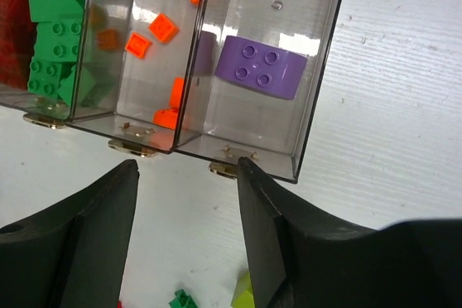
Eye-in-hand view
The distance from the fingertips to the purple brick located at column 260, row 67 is 0.110 meters.
